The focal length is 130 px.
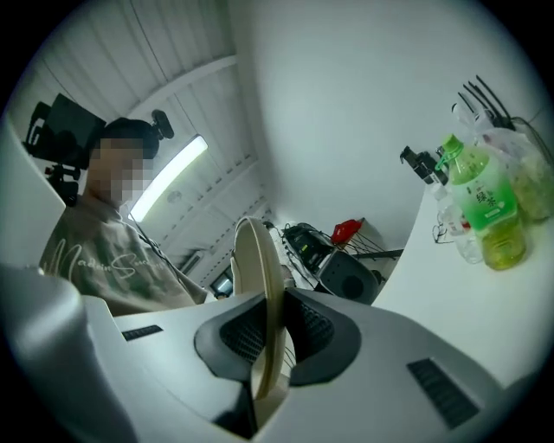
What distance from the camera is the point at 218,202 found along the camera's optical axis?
2532 mm

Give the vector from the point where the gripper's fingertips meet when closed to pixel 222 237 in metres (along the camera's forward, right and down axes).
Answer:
(3.456, -1.641, 0.325)

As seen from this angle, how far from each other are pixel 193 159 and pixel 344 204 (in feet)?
5.90

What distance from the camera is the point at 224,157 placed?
1888mm

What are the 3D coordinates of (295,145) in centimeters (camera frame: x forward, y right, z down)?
(135.6, 18.4, -89.8)

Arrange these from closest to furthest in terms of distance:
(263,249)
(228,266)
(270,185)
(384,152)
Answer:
(263,249)
(384,152)
(270,185)
(228,266)

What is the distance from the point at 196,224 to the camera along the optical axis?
8.051 feet

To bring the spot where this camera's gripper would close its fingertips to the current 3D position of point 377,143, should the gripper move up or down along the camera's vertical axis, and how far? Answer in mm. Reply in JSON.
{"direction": "up", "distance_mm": 627}

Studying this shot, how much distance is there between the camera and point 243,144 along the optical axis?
6.374 feet

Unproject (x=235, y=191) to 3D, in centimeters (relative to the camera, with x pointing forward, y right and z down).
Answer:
(268.9, -95.8, -70.5)

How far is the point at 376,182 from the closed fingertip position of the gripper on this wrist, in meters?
1.28

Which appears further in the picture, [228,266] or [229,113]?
[228,266]

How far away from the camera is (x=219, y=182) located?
2.18m

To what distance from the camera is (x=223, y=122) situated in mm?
1406

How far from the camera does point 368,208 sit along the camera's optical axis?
1242 mm

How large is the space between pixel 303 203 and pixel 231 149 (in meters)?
1.49

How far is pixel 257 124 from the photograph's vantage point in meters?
1.47

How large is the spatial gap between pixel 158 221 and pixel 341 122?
2655 mm

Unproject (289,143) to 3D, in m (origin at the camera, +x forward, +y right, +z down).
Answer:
(1.388, 0.118, -0.954)

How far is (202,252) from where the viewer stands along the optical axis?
3.11 metres

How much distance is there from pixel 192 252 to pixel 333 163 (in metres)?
3.54

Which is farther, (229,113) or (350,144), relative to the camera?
(229,113)

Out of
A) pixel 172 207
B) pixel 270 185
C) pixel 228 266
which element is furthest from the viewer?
pixel 228 266

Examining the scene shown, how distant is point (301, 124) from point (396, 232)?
147.5 cm

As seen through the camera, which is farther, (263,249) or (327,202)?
(327,202)

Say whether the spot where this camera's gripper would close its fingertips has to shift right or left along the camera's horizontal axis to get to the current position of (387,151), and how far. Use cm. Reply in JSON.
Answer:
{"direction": "right", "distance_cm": 76.7}

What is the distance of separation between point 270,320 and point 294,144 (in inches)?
63.17
